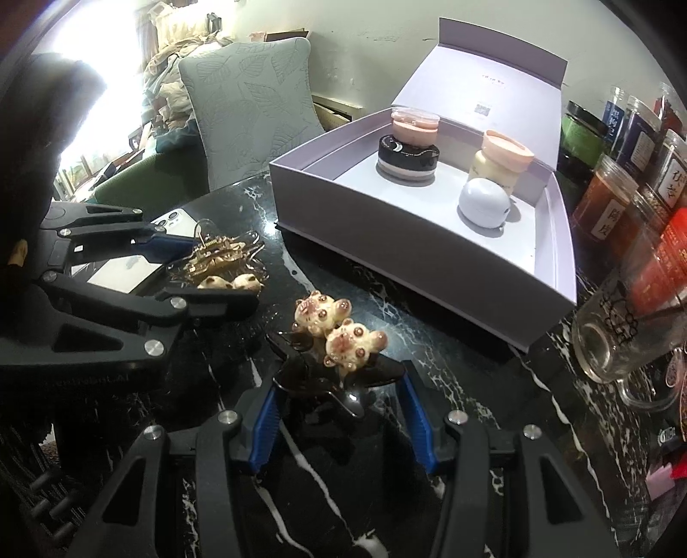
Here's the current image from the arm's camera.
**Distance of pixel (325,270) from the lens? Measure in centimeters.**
19.1

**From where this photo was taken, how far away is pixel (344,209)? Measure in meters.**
0.164

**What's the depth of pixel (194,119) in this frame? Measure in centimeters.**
64.6

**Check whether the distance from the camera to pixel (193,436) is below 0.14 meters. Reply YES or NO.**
YES

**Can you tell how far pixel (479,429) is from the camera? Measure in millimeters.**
67

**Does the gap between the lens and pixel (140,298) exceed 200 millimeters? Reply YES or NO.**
NO

